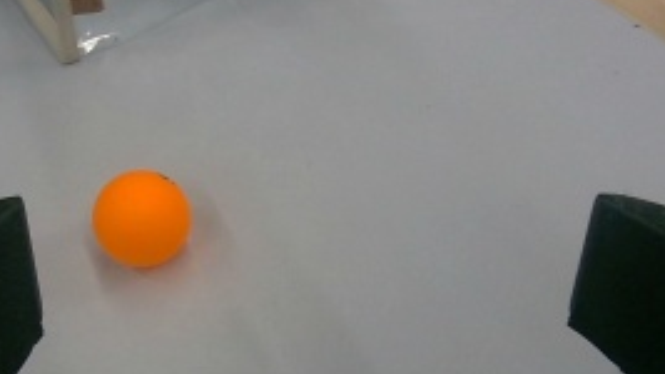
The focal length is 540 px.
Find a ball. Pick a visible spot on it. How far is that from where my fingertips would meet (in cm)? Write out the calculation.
Where the fingertips would meet: at (308, 255), depth ~ 11.2 cm
Ball: at (140, 218), depth ~ 20.9 cm
Forward = object depth - fingertip depth = 20.9 - 11.2 = 9.7 cm
Right of the fingertips ~ -5.7 cm
Down from the fingertips ~ -0.9 cm
Distance = sqrt(forward**2 + right**2 + down**2) = sqrt(9.7**2 + (-5.7)**2 + (-0.9)**2) = 11.3 cm
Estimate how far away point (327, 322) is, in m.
0.222
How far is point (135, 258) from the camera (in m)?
0.216
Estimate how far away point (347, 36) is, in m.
0.334
